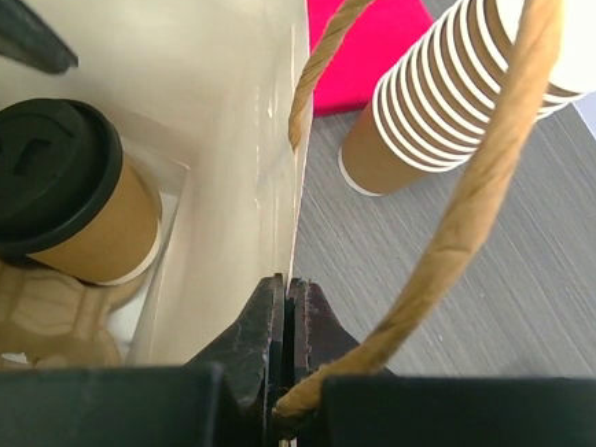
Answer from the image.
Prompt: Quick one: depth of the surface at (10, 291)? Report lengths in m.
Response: Depth: 0.299 metres.

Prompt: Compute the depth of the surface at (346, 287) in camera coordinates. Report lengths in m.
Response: Somewhere near 0.439 metres.

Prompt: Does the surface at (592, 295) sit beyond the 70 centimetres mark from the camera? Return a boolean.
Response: False

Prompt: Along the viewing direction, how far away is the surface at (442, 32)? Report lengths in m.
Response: Somewhere near 0.318 metres.

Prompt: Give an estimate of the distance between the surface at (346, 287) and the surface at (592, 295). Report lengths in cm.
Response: Straight line: 28.0 centimetres.

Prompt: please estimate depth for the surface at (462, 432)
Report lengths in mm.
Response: Estimated at 32 millimetres.

